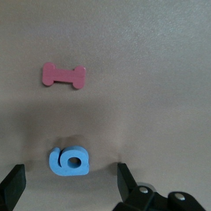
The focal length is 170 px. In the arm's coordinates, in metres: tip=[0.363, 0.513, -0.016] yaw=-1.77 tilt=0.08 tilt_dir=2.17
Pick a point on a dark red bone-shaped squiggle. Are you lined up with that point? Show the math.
Dark red bone-shaped squiggle: at (64, 75)
Going straight down, the gripper lands at: (71, 168)
Offset right in the image: about 0.000 m
Offset up in the image: about 0.088 m
Image right, in the arm's axes = (cos(yaw), sin(yaw)) = (cos(-1.77), sin(-1.77)) = (-0.198, -0.980)
Image up, in the arm's axes = (-sin(yaw), cos(yaw)) = (0.980, -0.198)
Move = offset right * image right + offset up * image up = 0.000 * (-0.198, -0.980) + 0.088 * (0.980, -0.198) = (0.086, -0.017) m
Target = tip + move = (0.363, 0.513) + (0.086, -0.017) = (0.449, 0.496) m
Distance to move = sqrt(0.086^2 + (-0.017)^2) = 0.088 m
Lined up (within 0.02 m)? 0.088 >= 0.02, so no
